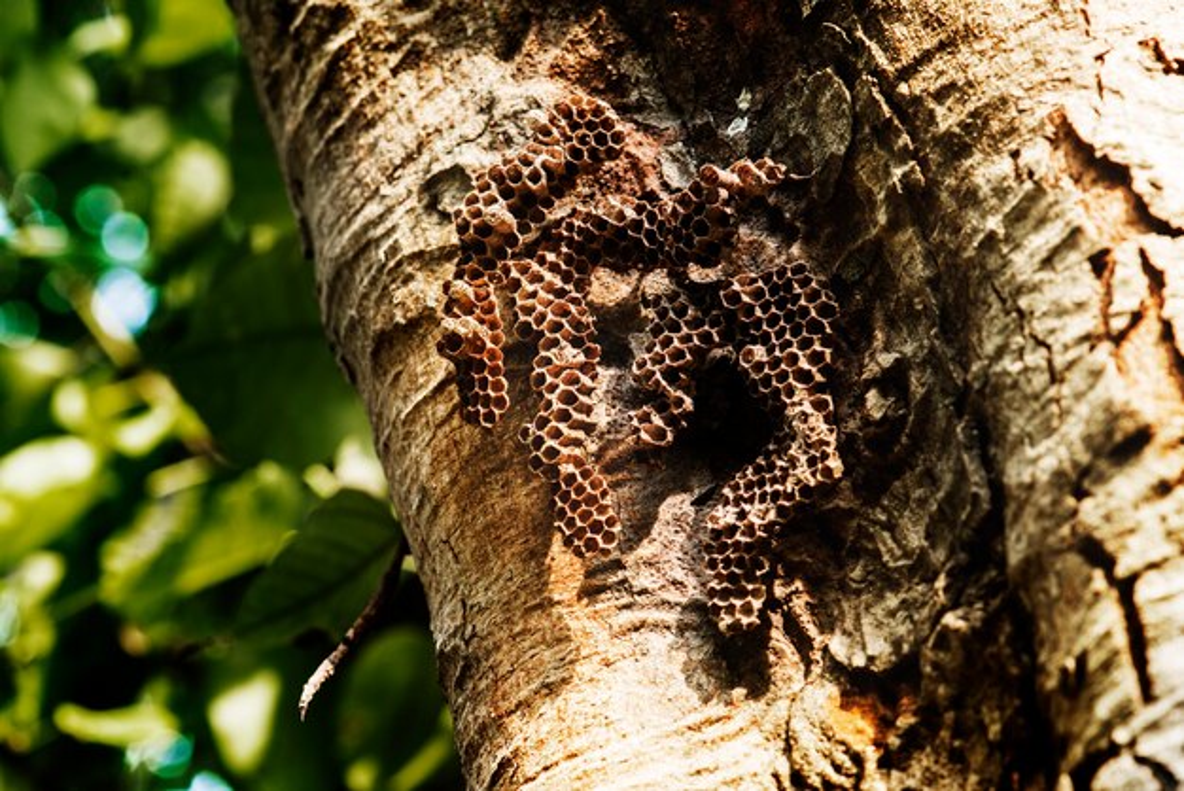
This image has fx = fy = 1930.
### Is the green leaf at [265, 366] more than 3 cm wide, edge to edge? True or false?
true

### Do you think the thin twig at [356, 629] or the green leaf at [265, 366] is closer to the camera?
the thin twig

### The thin twig at [356, 629], length end to end? Roughly is fine.
around 6 cm

